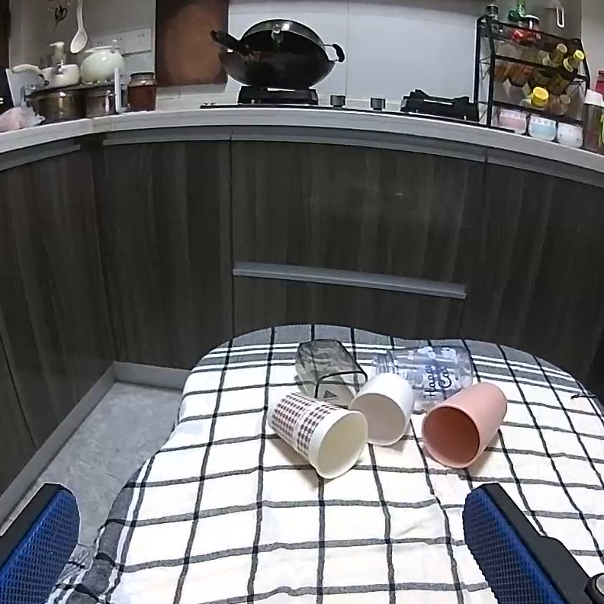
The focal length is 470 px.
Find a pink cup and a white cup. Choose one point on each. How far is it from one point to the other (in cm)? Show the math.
Pink cup: at (448, 427), depth ≈ 49.2 cm
White cup: at (388, 399), depth ≈ 48.6 cm
Difference across the image ≈ 7.9 cm
Depth difference = 49.2 - 48.6 = 0.6 cm
Distance = √(difference across the image² + depth difference²) = √(7.9² + 0.6²) = 7.9 cm
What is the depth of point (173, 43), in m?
1.37
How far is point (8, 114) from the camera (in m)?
1.14
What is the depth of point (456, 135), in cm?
89.4
